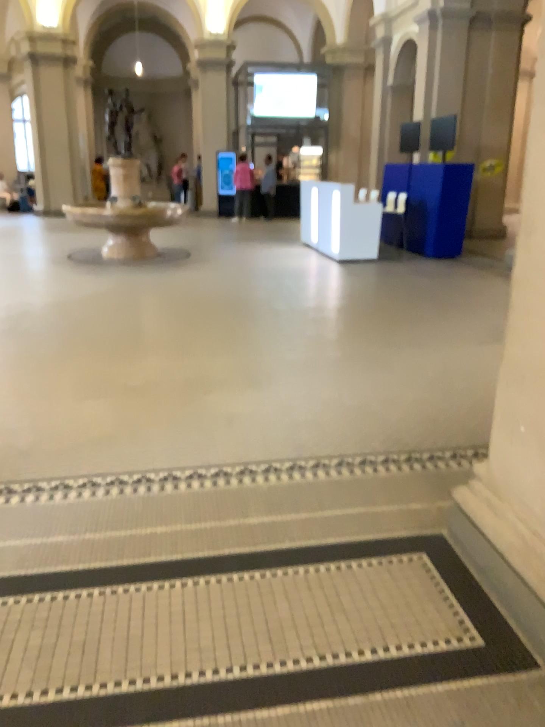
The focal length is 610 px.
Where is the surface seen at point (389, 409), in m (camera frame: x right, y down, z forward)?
(0.71, 0.29, 3.77)

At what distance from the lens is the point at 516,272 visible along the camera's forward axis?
2.03 meters

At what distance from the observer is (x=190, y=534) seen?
2467mm

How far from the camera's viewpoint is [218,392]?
4039mm

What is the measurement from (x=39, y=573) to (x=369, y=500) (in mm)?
1378

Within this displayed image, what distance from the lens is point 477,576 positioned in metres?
2.21

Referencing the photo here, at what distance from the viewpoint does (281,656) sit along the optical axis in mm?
1866

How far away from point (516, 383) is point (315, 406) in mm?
1867

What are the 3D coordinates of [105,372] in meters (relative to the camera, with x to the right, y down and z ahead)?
(-1.20, 0.08, 4.36)

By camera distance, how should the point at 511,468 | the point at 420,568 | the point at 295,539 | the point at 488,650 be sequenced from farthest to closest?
the point at 295,539, the point at 420,568, the point at 511,468, the point at 488,650

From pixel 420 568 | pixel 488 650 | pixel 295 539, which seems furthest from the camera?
pixel 295 539

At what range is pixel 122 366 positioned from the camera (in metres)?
4.48

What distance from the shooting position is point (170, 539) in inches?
95.7

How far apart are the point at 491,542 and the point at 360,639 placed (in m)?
0.56

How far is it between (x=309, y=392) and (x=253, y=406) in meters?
0.44

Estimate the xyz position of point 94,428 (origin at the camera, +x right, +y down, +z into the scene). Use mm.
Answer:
(-1020, 382, 3465)

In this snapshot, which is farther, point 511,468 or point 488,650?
point 511,468

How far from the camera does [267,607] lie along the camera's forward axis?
2.07 meters

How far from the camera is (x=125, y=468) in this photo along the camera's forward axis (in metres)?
3.01

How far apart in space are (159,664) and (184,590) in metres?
0.34

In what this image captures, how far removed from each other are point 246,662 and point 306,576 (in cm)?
45
